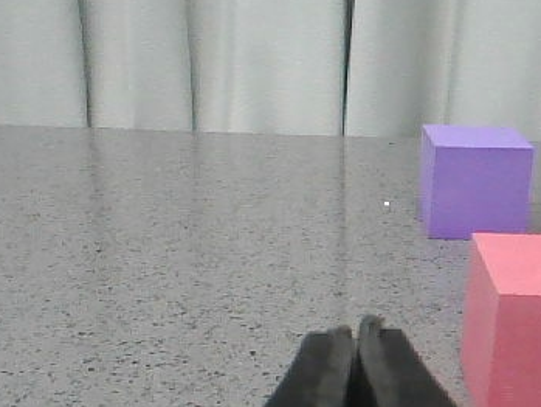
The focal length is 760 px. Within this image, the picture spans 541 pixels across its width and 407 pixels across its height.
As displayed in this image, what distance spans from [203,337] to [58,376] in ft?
0.21

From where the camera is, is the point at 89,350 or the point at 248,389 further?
the point at 89,350

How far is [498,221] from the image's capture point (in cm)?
45.8

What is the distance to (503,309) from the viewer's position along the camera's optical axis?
0.25 meters

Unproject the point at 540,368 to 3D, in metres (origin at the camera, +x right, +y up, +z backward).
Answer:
(0.094, -0.058, -0.259)

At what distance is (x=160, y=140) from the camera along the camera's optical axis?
0.70 meters

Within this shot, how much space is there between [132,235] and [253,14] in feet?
1.00

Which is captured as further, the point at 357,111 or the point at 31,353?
the point at 357,111

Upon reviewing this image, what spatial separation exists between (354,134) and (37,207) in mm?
313

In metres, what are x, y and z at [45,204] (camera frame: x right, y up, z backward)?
(-0.150, -0.001, -0.533)

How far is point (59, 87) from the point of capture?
733mm

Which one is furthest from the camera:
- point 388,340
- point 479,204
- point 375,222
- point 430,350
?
point 375,222

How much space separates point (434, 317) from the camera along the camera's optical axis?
14.30 inches

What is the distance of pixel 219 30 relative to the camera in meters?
0.72

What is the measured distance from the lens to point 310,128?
73.1cm

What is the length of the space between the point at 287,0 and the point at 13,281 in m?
0.39

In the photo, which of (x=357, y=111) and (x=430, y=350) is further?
(x=357, y=111)

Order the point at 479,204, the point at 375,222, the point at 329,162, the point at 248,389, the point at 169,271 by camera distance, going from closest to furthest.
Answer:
1. the point at 248,389
2. the point at 169,271
3. the point at 479,204
4. the point at 375,222
5. the point at 329,162

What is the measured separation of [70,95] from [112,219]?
10.70 inches

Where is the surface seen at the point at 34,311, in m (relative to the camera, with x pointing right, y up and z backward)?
(-0.111, -0.051, -0.378)

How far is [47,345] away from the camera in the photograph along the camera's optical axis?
0.35m

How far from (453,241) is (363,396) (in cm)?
37.0

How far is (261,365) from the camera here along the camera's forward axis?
325mm
